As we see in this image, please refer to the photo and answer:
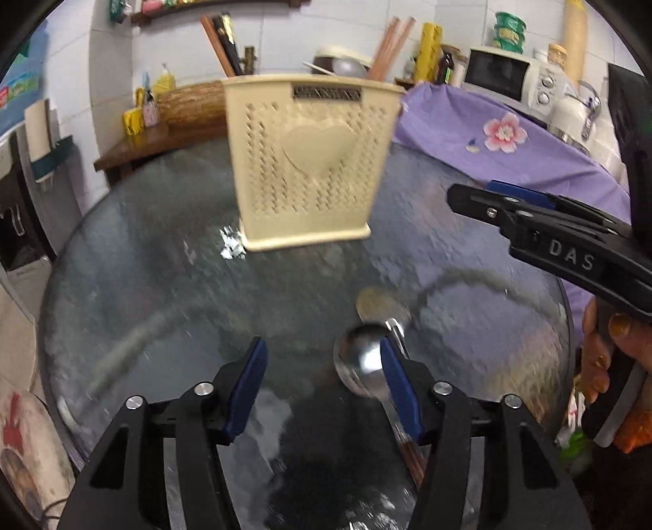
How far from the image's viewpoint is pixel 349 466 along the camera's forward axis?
11.2 centimetres

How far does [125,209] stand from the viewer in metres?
0.284

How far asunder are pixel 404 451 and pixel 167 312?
20.4 cm

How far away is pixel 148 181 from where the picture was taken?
0.354 meters

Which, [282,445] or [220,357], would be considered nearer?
[282,445]

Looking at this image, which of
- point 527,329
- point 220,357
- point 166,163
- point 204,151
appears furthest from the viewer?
point 204,151

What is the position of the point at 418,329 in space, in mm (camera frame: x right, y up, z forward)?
(75, -51, 189)

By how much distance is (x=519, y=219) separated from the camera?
0.086 meters

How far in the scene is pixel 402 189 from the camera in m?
0.374

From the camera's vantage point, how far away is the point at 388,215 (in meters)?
0.309

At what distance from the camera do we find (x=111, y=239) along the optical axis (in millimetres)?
235

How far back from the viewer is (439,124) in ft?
2.484

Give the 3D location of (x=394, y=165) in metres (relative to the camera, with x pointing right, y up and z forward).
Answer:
(0.132, 0.194, 0.453)

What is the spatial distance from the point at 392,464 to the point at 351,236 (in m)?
0.209

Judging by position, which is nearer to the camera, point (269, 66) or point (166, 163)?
point (166, 163)

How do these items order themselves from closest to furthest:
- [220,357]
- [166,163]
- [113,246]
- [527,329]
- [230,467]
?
[230,467] → [220,357] → [527,329] → [113,246] → [166,163]

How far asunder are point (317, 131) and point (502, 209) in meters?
0.138

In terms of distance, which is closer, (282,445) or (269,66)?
(282,445)

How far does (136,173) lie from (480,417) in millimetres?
597

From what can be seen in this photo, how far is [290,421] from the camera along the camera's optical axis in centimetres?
13.1

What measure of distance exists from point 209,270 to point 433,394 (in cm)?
20.7

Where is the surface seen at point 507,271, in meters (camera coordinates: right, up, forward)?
(0.227, -0.005, 0.257)

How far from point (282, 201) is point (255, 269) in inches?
2.58
